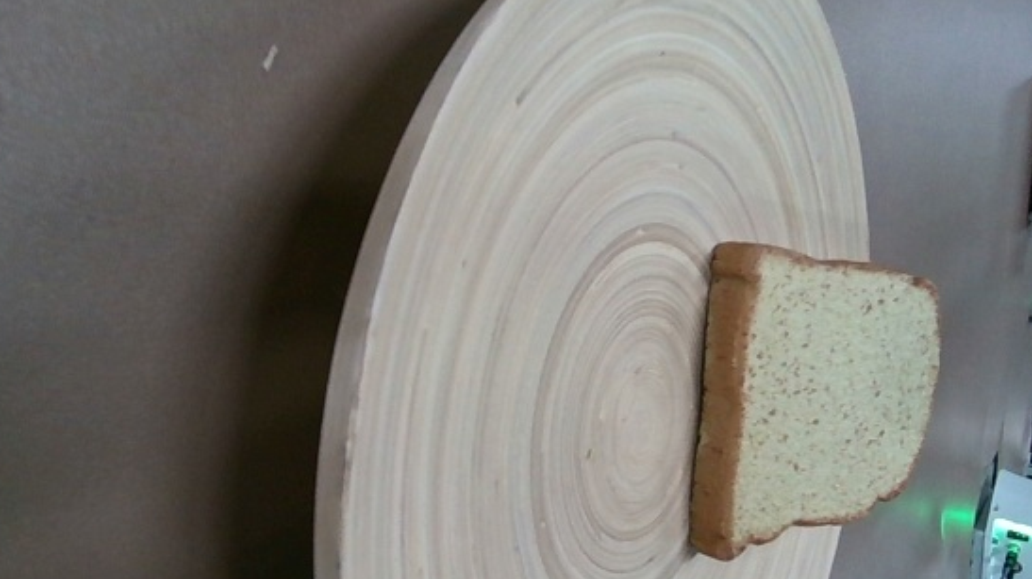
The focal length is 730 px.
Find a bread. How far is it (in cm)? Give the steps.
Pixel: (821, 346)
Endpoints: (806, 522), (829, 261)
Size in pixels = √((829 - 806)² + (522 - 261)²) = 262 px
Actual size ≈ 10.4 cm
Distance from the camera = focal length × actual size / size in pixels = 730 × 10.4 / 262 = 29.0 cm
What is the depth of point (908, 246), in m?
0.55
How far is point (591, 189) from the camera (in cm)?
19.7
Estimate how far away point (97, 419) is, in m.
0.12
